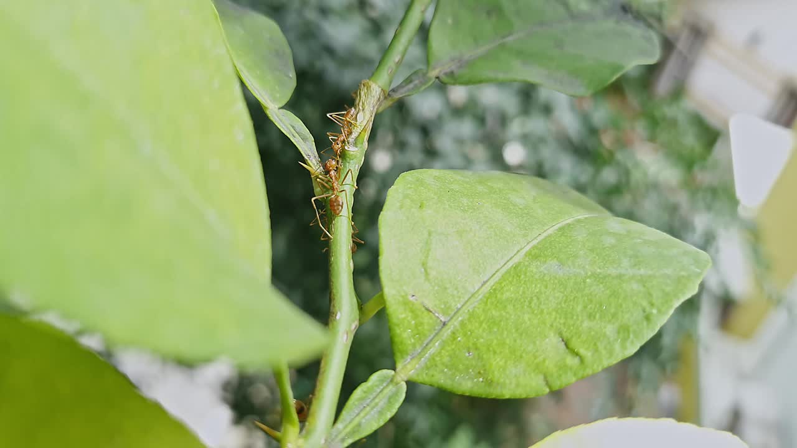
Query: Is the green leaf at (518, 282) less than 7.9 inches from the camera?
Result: Yep
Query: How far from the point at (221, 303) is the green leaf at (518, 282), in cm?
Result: 6.3 centimeters
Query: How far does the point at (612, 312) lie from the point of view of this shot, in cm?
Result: 11.5 centimeters
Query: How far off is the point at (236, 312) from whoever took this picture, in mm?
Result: 69 millimeters
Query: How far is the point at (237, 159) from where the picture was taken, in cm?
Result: 9.1 centimeters
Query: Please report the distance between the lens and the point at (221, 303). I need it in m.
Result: 0.069 meters
